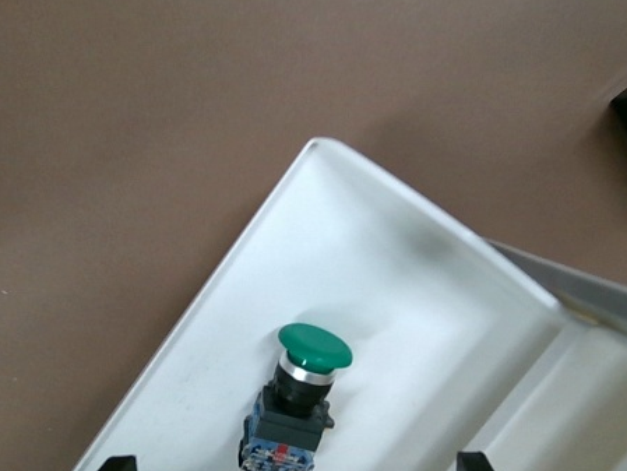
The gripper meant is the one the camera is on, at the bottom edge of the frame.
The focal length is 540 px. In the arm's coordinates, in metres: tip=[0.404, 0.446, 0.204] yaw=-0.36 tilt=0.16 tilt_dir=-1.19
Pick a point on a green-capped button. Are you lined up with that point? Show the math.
Green-capped button: at (319, 351)
Spot straight below the gripper: (286, 349)
Gap right in the picture ≈ 0.015 m
Gap up in the picture ≈ -0.001 m
Picture right, in the arm's axes = (cos(yaw), sin(yaw)) = (cos(-0.36), sin(-0.36)) = (0.936, -0.352)
Picture up, in the arm's axes = (-sin(yaw), cos(yaw)) = (0.352, 0.936)
Move = gap right · picture right + gap up · picture up = 0.015 · (0.936, -0.352) + (-0.001) · (0.352, 0.936) = (0.014, -0.006) m
New position = tip + move = (0.404, 0.446) + (0.014, -0.006) = (0.418, 0.440) m
Distance to move = √(0.014² + (-0.006)²) = 0.015 m
Lined up (within 0.02 m)? 0.015 < 0.02, so yes
